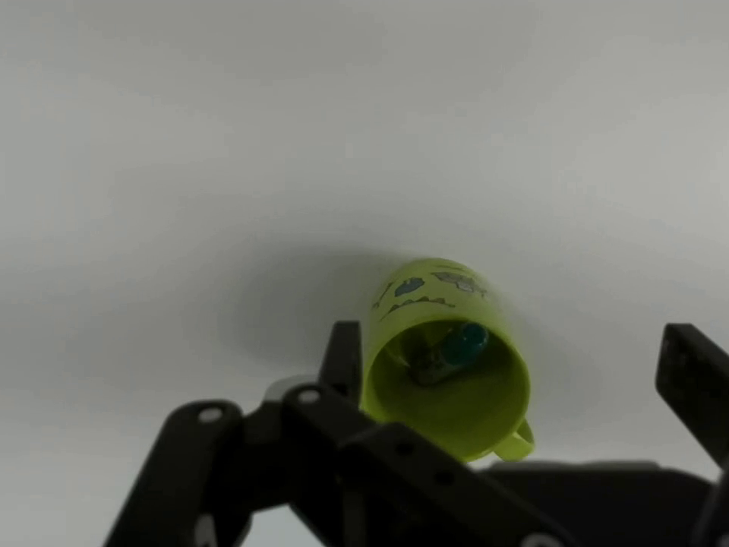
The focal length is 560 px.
Q1. If you stretched a string from pixel (416,268) straight to pixel (81,219), how long would it be in centimeters? A rough figure will do. Tell me briefly.
A1. Around 21 cm.

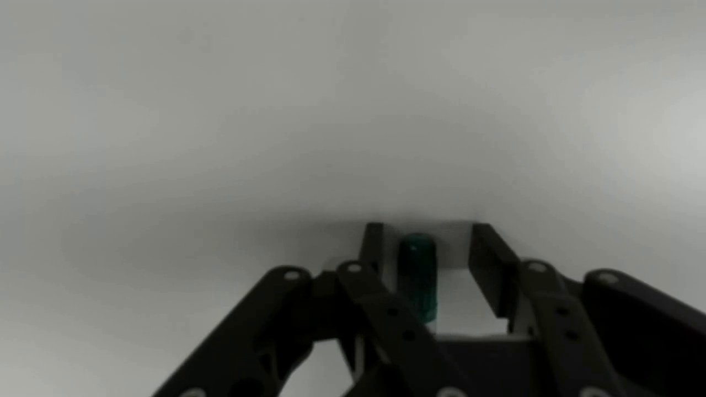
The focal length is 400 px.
Q2. If you stretched a string from pixel (634,196) straight to pixel (4,373), how long would it be in centimeters? A rough figure will do. Tell me briefly.
A2. Around 27 cm.

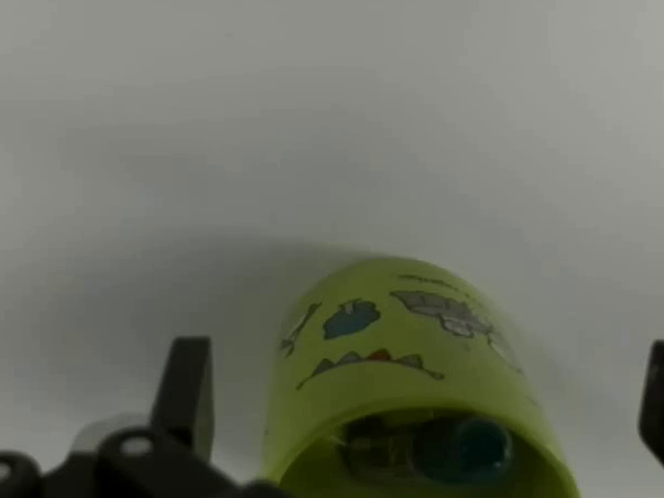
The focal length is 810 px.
Q3. If you stretched a string from pixel (456,181) straight to pixel (31,8), how long would it be in centimeters? A rough figure will do. Tell me briefly.
A3. Around 15 cm.

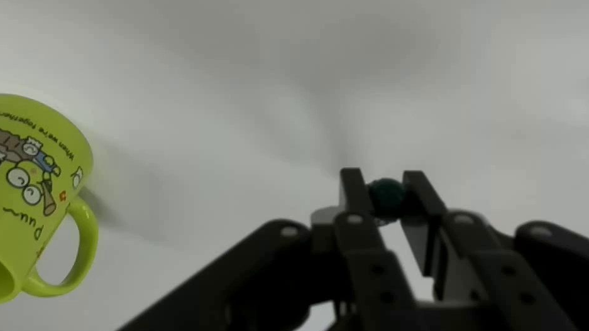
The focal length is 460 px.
Q4. If you stretched a string from pixel (220,80) straight to pixel (544,120), how long would it be in centimeters? A rough figure will do. Tell me briefly.
A4. Around 18 cm.

